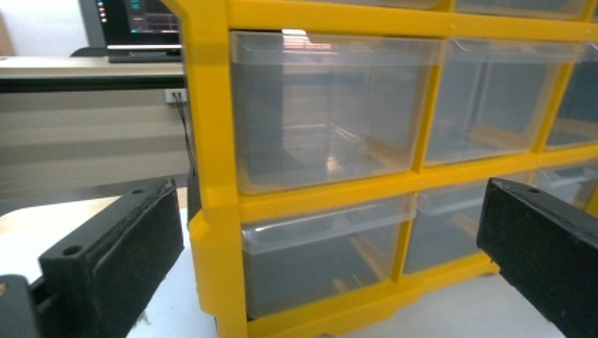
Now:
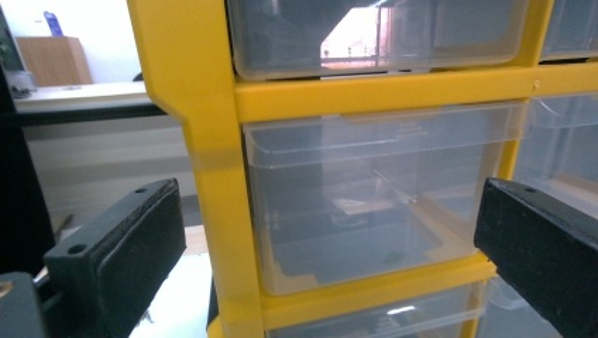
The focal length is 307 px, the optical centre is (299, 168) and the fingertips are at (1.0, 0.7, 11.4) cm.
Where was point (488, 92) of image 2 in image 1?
[417, 26]
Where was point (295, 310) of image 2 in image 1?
[265, 206]
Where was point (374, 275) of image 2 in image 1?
[329, 182]
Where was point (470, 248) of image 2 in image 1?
[404, 167]
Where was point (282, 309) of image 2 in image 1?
[255, 203]
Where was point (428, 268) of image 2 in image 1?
[370, 179]
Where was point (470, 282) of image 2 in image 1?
[404, 193]
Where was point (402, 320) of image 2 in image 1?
[352, 220]
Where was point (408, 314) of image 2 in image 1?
[356, 216]
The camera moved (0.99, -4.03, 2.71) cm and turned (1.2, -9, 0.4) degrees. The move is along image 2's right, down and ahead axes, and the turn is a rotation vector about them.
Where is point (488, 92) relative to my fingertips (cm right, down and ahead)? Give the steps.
In image 1: (417, 26)
Lens distortion: small
With the camera's turn undone = (417, 26) rotated by (-1.2, 9, -0.4) degrees = (474, 22)
Disparity in y = 22 - 92 = -70 px
Pixels from centre = 22 - 168 = -146 px
Depth = (focal length · move down - pixels from centre · move ahead) / disparity = (307 · (-4.03) - (-146) · 2.71) / (-70) = (-1237.21 - (-395.66)) / (-70) = -841.55 / (-70) = 12.0 cm
Right of the camera = (x - centre x) · depth / focal length = (488 - 299) · 12.0 / 307 = 7.4 cm
Down from the camera = (y - centre y) · depth / focal length = (92 - 168) · 12.0 / 307 = -3.0 cm
From the fingertips = (right, down, depth) - fingertips = (7.4, -3.0, 12.0) - (1.0, 0.7, 11.4) = (6.4, -3.7, 0.6) cm
Between the fingers? no
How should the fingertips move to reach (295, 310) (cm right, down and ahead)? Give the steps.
In image 1: (265, 206)
Lens distortion: small
With the camera's turn undone = (265, 206) rotated by (-1.2, 9, -0.4) degrees = (314, 212)
Disparity in y = 212 - 310 = -98 px
Pixels from centre = 212 - 168 = 44 px
Depth = (focal length · move down - pixels from centre · move ahead) / disparity = (307 · (-4.03) - 44 · 2.71) / (-98) = (-1237.21 - 119.24) / (-98) = -1356.45 / (-98) = 13.8 cm
Right of the camera = (x - centre x) · depth / focal length = (295 - 299) · 13.8 / 307 = -0.2 cm
Down from the camera = (y - centre y) · depth / focal length = (310 - 168) · 13.8 / 307 = 6.4 cm
From the fingertips = (right, down, depth) - fingertips = (-0.2, 6.4, 13.8) - (1.0, 0.7, 11.4) = (-1.2, 5.7, 2.4) cm
Between the fingers? no
